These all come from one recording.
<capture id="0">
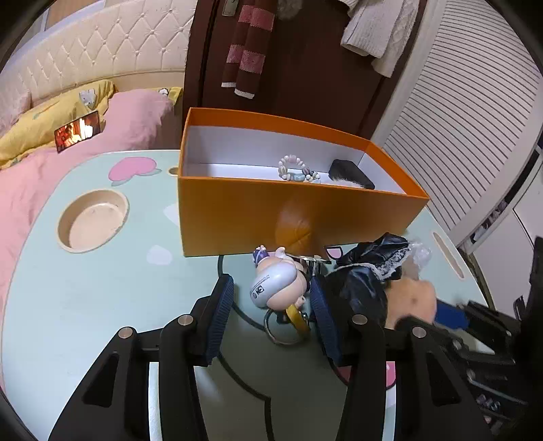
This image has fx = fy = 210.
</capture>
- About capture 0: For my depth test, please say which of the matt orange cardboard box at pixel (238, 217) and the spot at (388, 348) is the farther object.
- The matt orange cardboard box at pixel (238, 217)
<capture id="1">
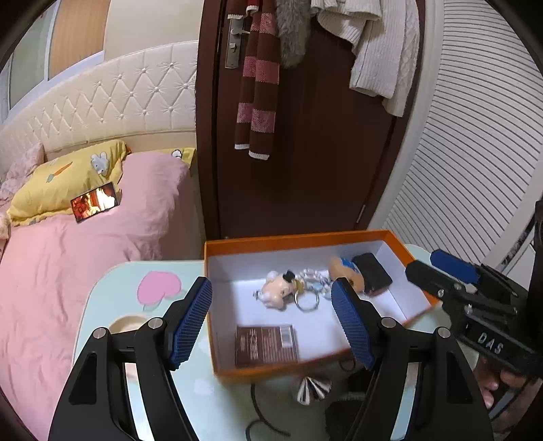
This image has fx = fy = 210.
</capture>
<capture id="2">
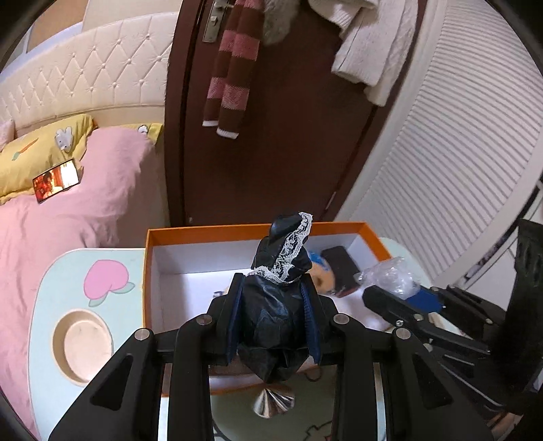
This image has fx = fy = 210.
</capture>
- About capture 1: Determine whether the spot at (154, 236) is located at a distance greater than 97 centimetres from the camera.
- No
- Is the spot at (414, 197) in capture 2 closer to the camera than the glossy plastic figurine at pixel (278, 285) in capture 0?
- No
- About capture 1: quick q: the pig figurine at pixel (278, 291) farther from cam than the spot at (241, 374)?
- Yes
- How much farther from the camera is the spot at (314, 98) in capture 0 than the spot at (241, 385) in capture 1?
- 53.5 centimetres
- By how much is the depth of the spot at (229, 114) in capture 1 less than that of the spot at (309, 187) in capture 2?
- 26.6 centimetres
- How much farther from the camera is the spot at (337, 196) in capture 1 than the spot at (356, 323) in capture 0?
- 81.0 centimetres
